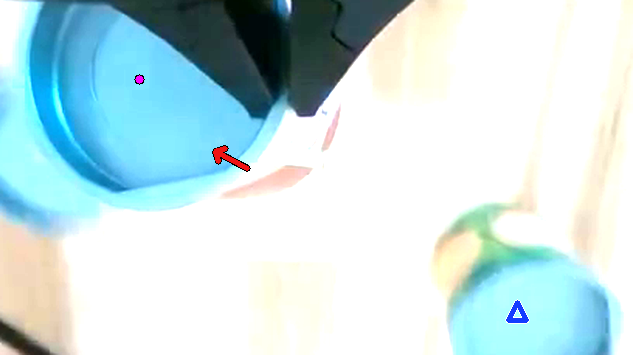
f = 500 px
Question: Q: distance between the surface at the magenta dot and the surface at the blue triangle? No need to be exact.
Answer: 15 cm

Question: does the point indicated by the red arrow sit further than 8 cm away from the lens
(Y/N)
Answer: Y

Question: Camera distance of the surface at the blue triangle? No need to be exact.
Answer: 18 cm

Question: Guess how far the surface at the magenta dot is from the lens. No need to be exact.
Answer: 12 cm

